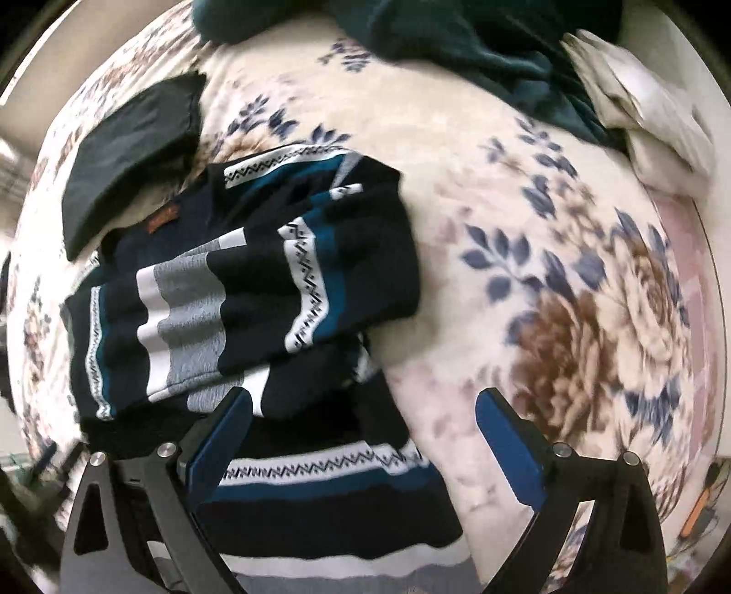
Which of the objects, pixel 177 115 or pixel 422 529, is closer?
pixel 422 529

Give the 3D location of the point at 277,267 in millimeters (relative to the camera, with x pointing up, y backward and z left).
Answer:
(33, -205, 63)

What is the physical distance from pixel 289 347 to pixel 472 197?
0.21m

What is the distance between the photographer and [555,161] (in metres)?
0.23

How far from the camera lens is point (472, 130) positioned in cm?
24.2

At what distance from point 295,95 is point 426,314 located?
29.2 centimetres

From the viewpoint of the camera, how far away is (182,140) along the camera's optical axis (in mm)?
245

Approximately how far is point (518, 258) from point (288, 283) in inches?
7.84

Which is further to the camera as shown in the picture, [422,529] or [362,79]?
[362,79]

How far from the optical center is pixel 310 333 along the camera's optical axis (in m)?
0.20

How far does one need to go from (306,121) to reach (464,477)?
0.38 metres

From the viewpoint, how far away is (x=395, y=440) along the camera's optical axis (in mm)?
192

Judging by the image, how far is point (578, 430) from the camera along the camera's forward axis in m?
0.19

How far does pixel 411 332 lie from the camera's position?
0.729 ft

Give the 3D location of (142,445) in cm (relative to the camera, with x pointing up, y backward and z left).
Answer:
(-13.6, -19.7, 22.2)

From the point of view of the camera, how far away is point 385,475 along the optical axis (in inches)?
7.51
